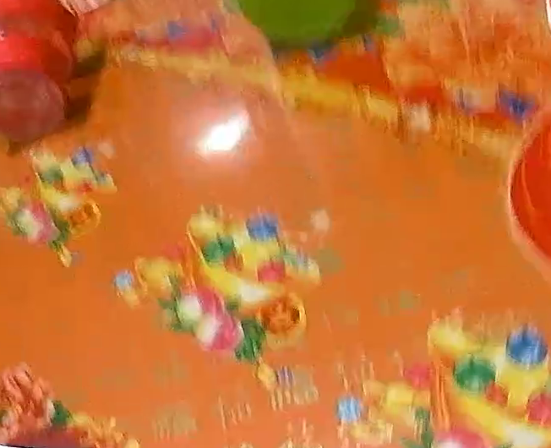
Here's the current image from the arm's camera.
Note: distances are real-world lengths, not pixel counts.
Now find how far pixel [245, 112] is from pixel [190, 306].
10.1 cm
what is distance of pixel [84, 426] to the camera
21.2 cm
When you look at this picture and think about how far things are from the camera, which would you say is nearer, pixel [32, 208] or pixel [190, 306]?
pixel [190, 306]
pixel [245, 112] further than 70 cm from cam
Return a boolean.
false
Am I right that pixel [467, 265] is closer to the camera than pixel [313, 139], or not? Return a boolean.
true
